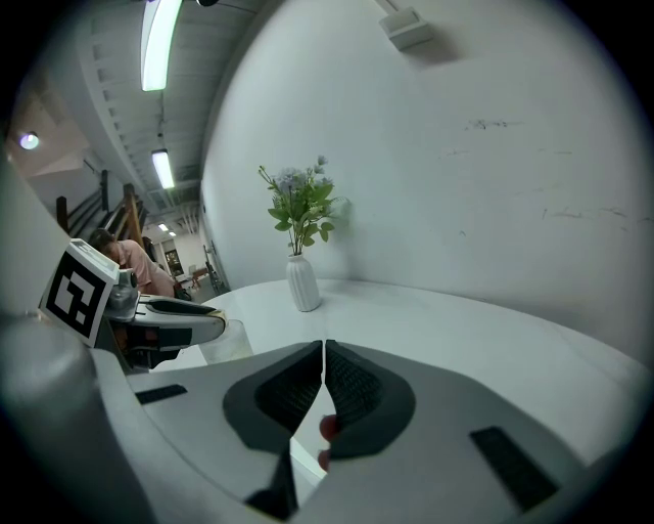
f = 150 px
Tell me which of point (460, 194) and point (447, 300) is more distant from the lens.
point (447, 300)
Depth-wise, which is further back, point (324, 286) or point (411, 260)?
point (324, 286)
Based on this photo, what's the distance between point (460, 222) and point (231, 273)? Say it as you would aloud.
two hundred forty-four centimetres
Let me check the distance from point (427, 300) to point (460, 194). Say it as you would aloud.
twenty centimetres
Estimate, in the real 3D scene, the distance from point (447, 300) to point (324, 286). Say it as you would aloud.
thirty centimetres
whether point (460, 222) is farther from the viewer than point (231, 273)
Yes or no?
no
